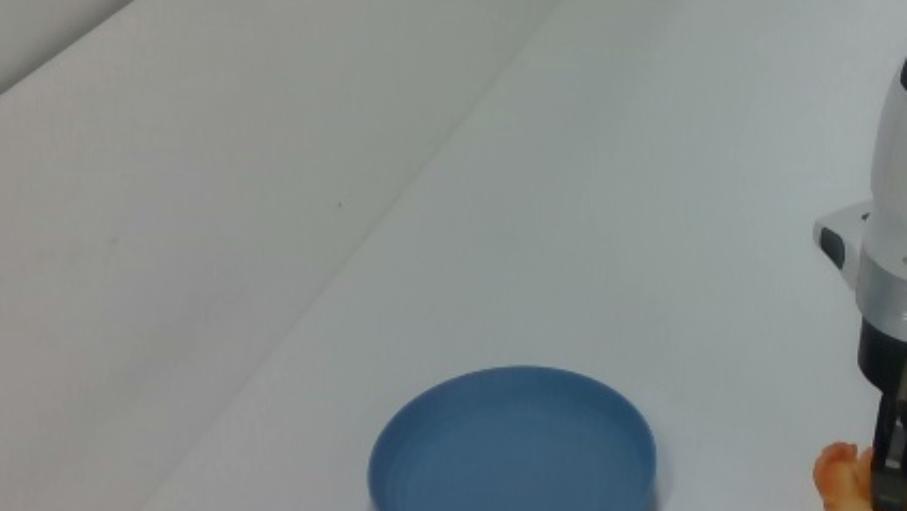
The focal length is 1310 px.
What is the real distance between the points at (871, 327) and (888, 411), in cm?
5.9
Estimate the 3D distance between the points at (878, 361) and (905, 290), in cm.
7.2
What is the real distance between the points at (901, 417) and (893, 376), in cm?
3.3
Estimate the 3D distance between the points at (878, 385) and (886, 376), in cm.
1.2
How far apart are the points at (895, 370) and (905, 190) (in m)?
0.139
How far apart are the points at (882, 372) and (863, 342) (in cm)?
2.5
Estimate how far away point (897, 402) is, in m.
0.834
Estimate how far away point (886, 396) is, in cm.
83.6
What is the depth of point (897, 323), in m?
0.789
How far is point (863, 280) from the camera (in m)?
0.805
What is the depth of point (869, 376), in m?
0.842
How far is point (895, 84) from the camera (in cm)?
72.7
